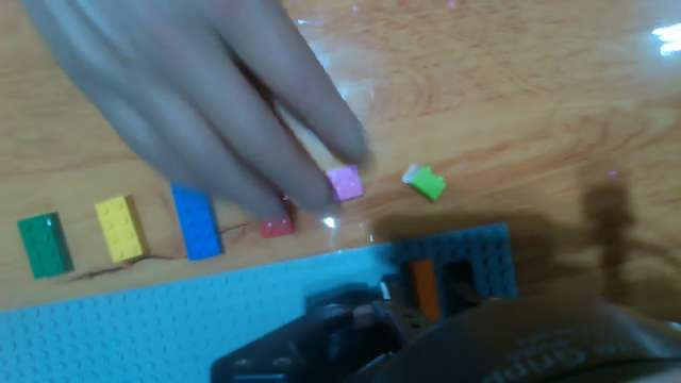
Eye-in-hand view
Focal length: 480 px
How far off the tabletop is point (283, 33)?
about 0.088 m
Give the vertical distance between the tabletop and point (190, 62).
about 0.093 m
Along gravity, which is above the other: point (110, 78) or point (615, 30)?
point (110, 78)
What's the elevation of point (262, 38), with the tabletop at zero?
about 0.091 m
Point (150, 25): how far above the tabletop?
about 0.099 m
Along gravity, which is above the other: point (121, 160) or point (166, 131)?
point (166, 131)
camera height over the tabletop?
about 0.260 m
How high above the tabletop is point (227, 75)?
about 0.087 m
